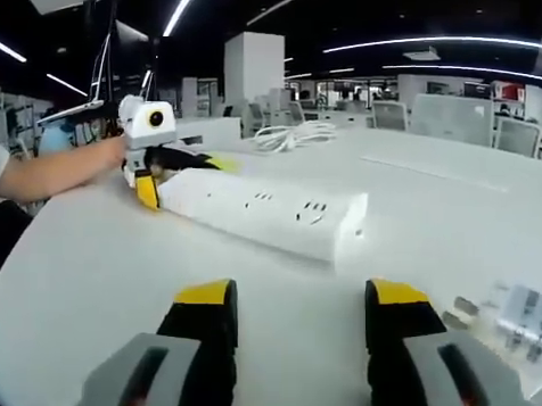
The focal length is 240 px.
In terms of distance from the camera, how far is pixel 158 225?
0.227 m

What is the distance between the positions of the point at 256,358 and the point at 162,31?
18.005 ft

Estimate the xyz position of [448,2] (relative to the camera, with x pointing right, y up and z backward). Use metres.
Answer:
(2.598, 3.023, -1.890)

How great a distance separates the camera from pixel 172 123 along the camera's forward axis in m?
0.318

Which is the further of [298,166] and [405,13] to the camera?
[405,13]

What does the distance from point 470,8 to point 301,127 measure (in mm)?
4160

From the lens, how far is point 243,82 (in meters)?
4.052

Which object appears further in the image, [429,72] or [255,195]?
[429,72]

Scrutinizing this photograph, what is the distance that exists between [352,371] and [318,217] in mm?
104

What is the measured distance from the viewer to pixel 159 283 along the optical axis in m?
0.146

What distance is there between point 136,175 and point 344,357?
0.293m

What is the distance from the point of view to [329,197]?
17.2 cm

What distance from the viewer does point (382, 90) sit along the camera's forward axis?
4.473 m

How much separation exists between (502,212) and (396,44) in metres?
5.472

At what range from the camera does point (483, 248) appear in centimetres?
13.5

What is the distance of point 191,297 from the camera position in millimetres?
98

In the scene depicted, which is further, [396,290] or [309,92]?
[309,92]

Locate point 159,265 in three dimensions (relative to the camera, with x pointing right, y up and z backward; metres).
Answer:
(-0.085, -0.049, -0.165)

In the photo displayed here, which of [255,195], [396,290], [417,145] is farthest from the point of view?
[417,145]

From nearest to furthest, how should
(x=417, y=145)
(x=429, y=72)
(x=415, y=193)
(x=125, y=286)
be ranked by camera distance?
(x=125, y=286)
(x=415, y=193)
(x=417, y=145)
(x=429, y=72)

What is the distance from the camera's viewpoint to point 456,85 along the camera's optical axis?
3426 mm

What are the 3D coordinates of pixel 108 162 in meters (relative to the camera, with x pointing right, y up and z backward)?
(-0.311, 0.068, -0.377)

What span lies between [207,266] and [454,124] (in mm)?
1251
